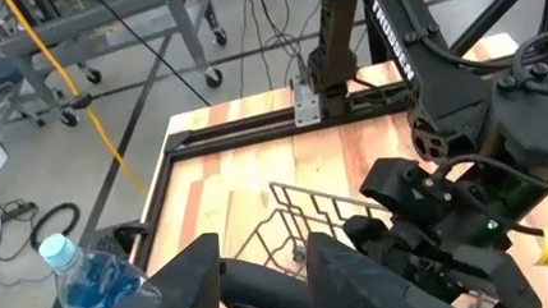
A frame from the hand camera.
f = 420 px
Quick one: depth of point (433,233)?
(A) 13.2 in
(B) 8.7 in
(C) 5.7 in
A
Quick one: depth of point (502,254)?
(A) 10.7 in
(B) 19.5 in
A
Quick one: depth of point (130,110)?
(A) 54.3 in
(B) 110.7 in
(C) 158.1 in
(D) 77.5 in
B
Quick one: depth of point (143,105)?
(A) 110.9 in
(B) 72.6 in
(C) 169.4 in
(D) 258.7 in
A
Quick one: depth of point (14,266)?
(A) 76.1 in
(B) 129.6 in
A
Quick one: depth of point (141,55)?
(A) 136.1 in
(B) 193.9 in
A
